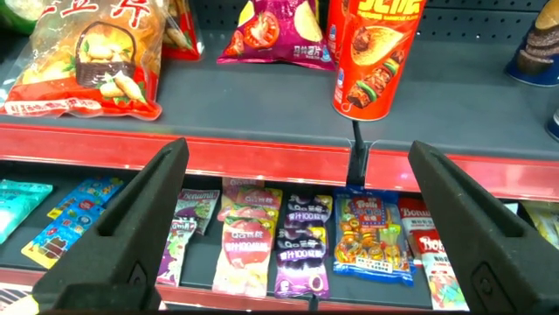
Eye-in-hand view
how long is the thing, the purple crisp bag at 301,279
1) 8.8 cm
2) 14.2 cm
2) 14.2 cm
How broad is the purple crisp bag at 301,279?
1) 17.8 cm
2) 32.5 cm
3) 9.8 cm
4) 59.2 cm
3) 9.8 cm
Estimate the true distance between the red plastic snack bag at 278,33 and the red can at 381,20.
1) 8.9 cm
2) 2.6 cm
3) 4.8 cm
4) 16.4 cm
4) 16.4 cm
